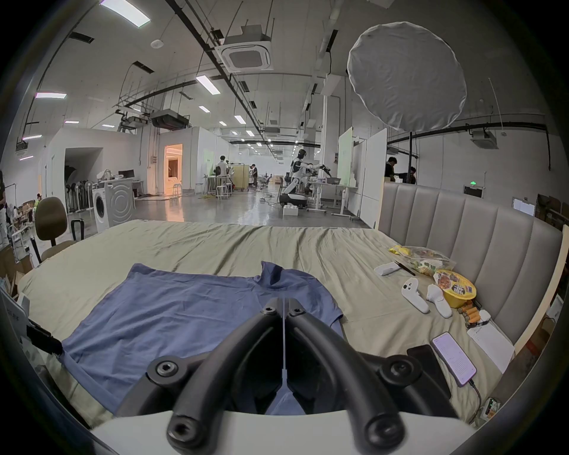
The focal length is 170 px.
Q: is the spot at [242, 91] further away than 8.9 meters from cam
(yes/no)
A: no
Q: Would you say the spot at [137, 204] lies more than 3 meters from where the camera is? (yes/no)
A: yes
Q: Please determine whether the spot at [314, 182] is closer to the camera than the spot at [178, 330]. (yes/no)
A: no
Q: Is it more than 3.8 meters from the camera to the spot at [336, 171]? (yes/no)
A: yes
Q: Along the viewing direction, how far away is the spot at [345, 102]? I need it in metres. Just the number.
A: 4.90
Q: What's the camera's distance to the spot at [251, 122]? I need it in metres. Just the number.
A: 6.75
